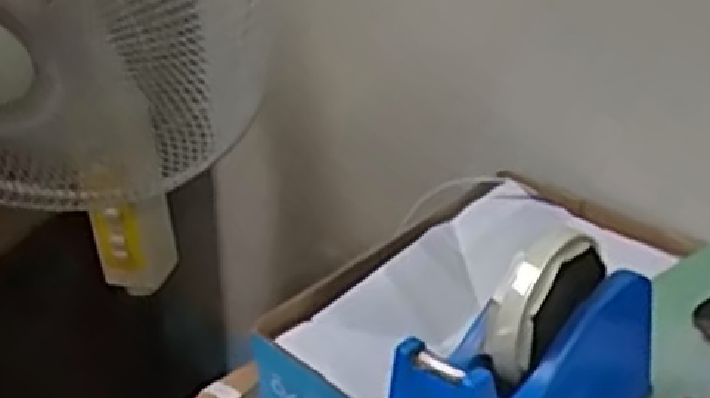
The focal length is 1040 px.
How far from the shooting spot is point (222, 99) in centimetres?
122.2

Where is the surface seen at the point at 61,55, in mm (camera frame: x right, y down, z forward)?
(-238, -117, 837)

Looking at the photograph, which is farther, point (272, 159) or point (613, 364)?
point (272, 159)

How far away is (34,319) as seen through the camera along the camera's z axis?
6.380 ft

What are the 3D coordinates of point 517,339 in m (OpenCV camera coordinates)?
(0.076, 0.066, 0.496)

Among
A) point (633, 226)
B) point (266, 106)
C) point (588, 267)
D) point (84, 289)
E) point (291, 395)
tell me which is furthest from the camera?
point (84, 289)

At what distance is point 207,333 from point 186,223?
174 millimetres

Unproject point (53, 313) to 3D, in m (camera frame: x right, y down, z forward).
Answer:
(-0.579, 0.220, 1.964)

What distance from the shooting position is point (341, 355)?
0.782 m

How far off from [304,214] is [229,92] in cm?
24.2

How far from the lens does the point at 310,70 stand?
129.2 centimetres

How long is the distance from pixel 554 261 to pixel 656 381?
0.418 ft

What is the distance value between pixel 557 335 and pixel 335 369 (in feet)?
1.008

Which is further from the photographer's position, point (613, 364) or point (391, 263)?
point (391, 263)

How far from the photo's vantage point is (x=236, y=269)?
139.8 centimetres

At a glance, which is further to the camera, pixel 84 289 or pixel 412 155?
pixel 84 289

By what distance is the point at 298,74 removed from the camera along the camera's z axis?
129.7cm

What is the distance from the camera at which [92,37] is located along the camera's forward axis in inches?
34.71

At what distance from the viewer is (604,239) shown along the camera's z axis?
0.859 metres

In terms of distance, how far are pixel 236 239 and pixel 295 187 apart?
104 mm

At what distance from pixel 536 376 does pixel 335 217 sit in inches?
36.05

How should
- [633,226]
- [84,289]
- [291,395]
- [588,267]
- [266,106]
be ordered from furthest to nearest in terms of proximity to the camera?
[84,289], [266,106], [633,226], [291,395], [588,267]

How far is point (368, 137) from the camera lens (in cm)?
139.4
